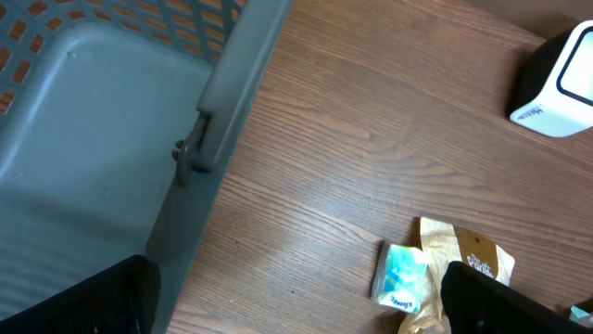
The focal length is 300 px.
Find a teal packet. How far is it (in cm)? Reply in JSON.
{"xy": [398, 283], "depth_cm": 35.0}
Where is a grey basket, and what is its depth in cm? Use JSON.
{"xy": [132, 73], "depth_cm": 35.0}
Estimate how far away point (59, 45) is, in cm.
33.5
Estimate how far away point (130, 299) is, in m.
0.084
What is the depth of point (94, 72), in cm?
34.4
